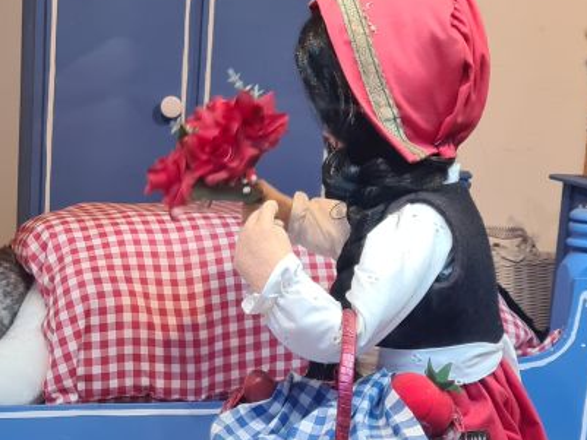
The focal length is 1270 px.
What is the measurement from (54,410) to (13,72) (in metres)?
1.83

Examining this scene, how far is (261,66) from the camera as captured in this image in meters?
3.86

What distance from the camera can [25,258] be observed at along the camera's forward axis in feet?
9.19

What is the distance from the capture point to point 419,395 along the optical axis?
172cm

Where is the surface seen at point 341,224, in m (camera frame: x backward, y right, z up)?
(-2.13, 0.08, -0.01)

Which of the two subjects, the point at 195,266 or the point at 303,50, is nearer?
the point at 303,50

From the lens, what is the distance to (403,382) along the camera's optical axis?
5.70ft

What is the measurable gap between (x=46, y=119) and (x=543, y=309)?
5.81ft

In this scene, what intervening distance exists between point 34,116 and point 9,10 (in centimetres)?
51

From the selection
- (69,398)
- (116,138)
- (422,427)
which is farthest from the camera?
(116,138)

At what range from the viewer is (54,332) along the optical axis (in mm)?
2632

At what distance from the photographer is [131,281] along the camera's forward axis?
105 inches

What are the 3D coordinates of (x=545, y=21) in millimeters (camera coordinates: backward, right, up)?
(-4457, 884, 697)

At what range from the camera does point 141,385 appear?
2.63 m

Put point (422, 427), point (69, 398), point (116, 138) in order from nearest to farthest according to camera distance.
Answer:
point (422, 427) < point (69, 398) < point (116, 138)

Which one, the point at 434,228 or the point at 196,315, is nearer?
the point at 434,228

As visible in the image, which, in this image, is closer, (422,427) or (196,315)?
(422,427)

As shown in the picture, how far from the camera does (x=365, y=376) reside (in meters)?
1.90

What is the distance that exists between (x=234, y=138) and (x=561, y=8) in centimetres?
280

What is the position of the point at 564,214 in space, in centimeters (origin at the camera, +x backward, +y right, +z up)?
(-402, 86, 2)

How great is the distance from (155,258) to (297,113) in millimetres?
1331

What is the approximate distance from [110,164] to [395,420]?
2.22m

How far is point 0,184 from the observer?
4.14 m
